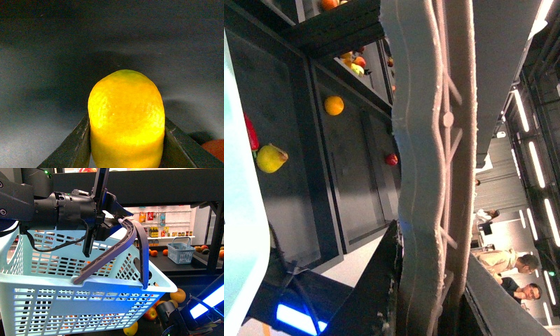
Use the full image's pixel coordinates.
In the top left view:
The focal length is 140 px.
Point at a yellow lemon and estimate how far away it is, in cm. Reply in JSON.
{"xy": [126, 118], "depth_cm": 7.4}
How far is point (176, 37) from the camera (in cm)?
14.2
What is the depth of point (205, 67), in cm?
14.5
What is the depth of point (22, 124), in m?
0.13
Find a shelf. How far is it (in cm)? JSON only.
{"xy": [105, 42], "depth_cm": 13.7}
